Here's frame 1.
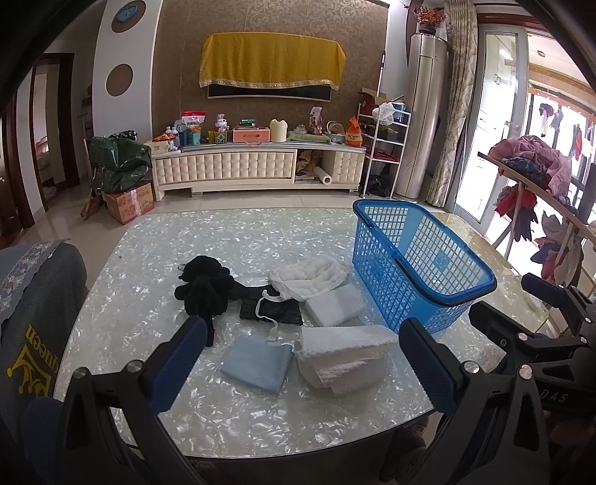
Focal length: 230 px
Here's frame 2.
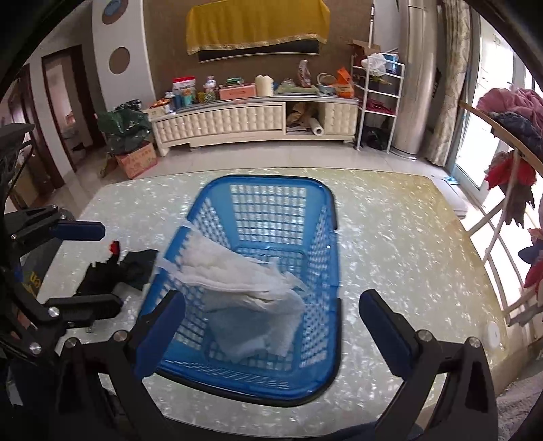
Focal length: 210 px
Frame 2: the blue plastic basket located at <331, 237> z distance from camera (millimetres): 203
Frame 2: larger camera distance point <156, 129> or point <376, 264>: point <156, 129>
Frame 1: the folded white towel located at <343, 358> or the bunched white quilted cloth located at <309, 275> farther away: bunched white quilted cloth
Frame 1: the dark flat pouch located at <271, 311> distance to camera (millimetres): 349
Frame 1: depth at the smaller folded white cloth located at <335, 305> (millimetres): 370
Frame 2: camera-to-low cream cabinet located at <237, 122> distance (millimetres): 1465
